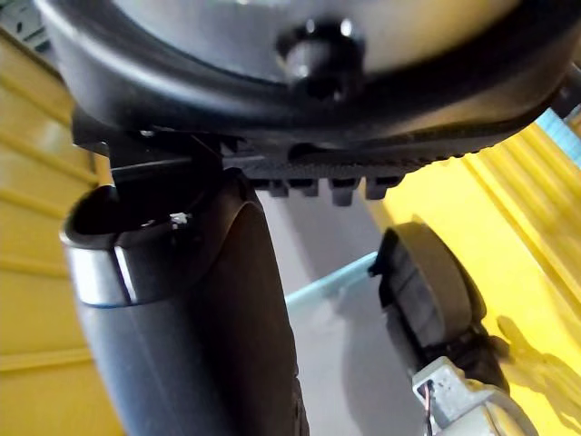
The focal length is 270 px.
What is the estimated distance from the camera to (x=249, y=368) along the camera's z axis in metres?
0.06

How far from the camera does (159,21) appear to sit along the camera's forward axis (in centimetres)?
4.6

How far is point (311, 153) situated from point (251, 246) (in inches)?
1.10

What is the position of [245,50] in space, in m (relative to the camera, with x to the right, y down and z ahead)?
(-0.009, -0.030, 0.048)

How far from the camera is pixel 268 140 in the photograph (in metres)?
0.06

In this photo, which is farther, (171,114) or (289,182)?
(289,182)

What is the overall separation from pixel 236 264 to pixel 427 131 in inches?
2.04

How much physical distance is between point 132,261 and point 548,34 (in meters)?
0.09

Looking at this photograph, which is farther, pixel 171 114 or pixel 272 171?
pixel 272 171

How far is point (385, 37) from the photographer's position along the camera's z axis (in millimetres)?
47

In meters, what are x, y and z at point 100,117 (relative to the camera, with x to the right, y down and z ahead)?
(-0.043, -0.023, 0.060)

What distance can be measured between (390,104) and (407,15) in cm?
1.4

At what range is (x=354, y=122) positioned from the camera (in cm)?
5.7

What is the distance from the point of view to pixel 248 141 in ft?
0.20

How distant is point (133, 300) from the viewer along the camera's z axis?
5.1 centimetres

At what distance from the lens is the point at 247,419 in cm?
6.6

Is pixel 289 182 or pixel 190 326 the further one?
pixel 289 182

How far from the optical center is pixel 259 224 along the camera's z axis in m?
0.07

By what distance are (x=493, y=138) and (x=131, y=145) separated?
0.281 ft

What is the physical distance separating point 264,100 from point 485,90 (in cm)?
4.3

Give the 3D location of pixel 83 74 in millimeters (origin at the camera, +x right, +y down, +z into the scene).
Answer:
(-40, -28, 52)
